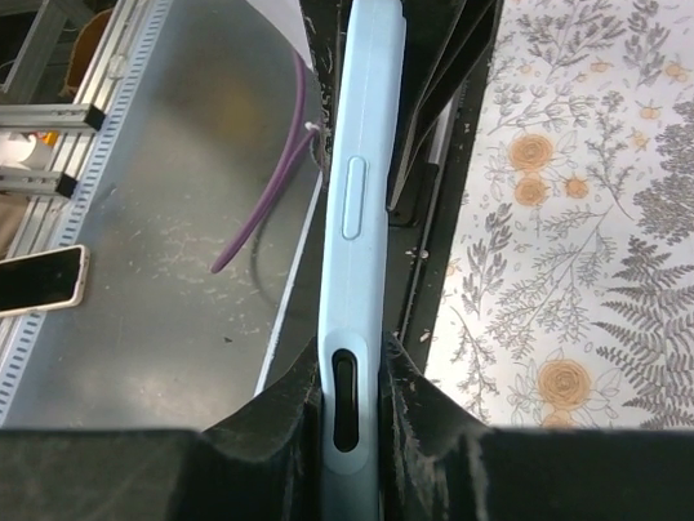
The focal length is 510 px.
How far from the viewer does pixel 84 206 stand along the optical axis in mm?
686

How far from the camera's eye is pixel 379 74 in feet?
0.377

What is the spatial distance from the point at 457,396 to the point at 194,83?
0.534 metres

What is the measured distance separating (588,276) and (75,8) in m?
2.346

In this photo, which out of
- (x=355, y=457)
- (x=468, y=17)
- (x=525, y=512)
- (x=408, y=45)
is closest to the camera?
(x=525, y=512)

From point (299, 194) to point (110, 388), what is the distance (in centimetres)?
30.5

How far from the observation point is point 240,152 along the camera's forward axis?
613 millimetres

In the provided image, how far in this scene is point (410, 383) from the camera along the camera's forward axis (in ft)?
0.326

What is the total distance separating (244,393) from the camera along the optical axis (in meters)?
0.499

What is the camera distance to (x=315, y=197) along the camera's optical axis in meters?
0.548

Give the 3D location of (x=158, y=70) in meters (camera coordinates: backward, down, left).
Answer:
(-0.730, -0.270, 0.269)

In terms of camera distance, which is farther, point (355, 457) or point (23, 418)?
point (23, 418)

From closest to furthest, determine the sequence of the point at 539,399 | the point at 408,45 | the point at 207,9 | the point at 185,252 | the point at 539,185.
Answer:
1. the point at 408,45
2. the point at 539,399
3. the point at 539,185
4. the point at 185,252
5. the point at 207,9

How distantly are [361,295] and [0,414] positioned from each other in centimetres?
69.3

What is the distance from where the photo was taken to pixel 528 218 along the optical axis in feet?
1.493

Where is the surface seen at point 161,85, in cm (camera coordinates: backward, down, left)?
(-71.4, -24.3, 25.7)

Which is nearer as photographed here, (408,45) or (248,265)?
(408,45)

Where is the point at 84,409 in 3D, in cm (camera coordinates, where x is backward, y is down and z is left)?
(-56.8, 16.9, 29.8)

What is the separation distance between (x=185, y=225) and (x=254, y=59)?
235 mm

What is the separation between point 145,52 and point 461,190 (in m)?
0.540

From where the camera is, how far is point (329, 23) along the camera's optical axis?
15.0 centimetres

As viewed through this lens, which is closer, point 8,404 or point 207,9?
point 8,404

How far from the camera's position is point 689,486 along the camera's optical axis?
0.100 ft
